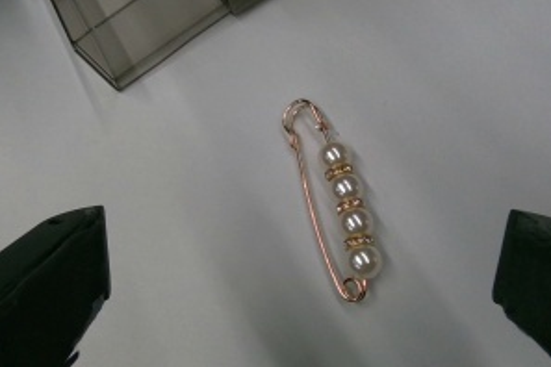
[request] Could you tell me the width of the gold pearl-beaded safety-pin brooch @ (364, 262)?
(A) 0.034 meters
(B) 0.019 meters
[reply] B
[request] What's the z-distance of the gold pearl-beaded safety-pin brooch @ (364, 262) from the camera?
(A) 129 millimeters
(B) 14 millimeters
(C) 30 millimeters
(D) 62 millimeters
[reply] A
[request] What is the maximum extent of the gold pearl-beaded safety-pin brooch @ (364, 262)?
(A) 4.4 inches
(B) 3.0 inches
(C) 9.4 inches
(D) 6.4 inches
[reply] B
